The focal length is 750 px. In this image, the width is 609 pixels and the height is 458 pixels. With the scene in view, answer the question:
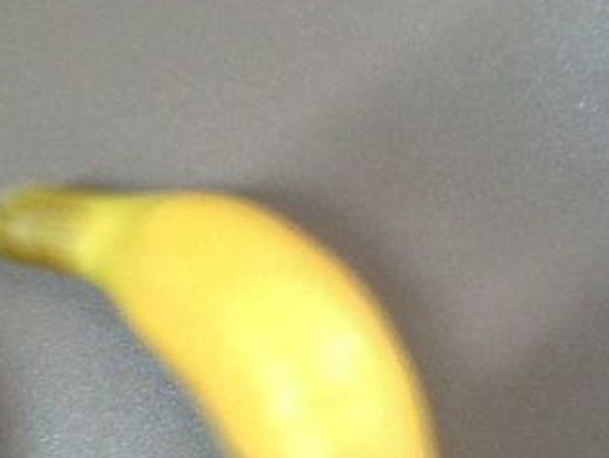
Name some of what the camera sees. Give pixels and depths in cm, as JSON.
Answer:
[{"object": "banana", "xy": [300, 410], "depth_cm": 13.0}]

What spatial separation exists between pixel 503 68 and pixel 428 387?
2.91 inches

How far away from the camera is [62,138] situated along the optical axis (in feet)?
0.589

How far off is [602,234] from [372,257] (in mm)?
52

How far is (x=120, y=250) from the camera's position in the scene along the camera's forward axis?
5.85 inches

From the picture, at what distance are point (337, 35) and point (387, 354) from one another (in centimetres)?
7.6

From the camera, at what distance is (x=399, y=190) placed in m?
0.170

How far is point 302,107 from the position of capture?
17.4cm

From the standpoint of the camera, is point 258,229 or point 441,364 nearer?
point 258,229

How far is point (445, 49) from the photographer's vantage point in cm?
17.2

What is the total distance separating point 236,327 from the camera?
134 mm

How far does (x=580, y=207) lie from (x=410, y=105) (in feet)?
0.147

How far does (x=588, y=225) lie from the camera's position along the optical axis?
164 mm

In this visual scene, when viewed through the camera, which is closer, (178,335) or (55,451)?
(178,335)

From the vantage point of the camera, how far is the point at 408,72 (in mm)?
172

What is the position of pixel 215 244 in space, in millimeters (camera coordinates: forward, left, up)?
(141, 16, -3)

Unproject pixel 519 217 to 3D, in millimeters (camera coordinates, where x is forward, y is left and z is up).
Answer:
(166, -48, 3)
